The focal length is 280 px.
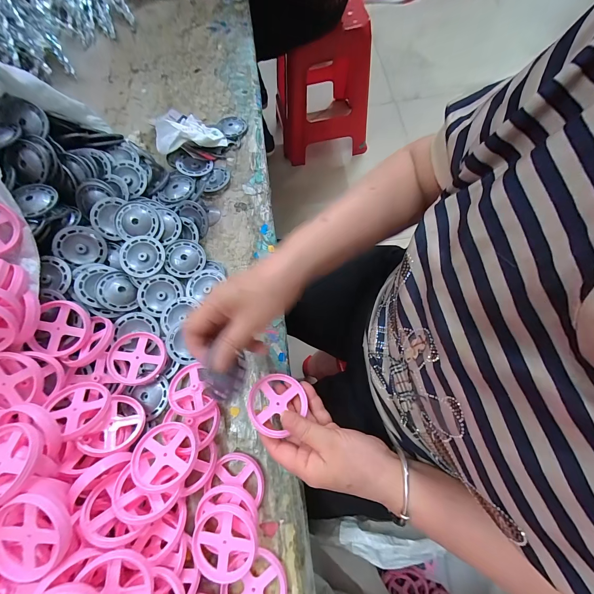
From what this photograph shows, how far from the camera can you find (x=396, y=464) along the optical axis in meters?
0.26

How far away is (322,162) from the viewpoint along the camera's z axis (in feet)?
4.26

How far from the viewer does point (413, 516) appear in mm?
248

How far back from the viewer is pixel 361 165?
1.39m

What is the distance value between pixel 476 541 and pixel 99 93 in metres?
0.91

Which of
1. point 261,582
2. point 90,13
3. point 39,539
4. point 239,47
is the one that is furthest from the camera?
point 90,13

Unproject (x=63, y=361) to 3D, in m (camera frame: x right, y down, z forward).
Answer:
(-0.271, 0.075, 0.328)

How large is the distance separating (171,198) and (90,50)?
0.51 metres

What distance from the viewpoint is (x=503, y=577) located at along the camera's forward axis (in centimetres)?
23.0

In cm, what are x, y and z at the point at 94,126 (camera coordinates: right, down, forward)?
(-34.0, -28.6, 47.2)

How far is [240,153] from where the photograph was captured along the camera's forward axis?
0.49m

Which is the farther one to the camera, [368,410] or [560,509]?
[368,410]

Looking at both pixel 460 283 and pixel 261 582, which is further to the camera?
pixel 261 582

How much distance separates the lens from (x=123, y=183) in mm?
421

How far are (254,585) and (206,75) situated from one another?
80.4 centimetres

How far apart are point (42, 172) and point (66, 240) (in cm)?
9.4

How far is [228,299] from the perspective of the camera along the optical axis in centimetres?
24.6

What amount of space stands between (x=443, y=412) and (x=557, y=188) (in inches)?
6.75

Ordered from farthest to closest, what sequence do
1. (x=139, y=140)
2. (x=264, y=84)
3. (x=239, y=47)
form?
(x=264, y=84)
(x=239, y=47)
(x=139, y=140)

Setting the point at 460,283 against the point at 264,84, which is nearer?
the point at 460,283

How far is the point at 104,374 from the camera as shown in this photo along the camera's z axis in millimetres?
349

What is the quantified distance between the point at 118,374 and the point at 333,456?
0.27m

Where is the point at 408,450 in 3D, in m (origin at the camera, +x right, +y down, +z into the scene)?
(0.120, 0.165, 0.303)
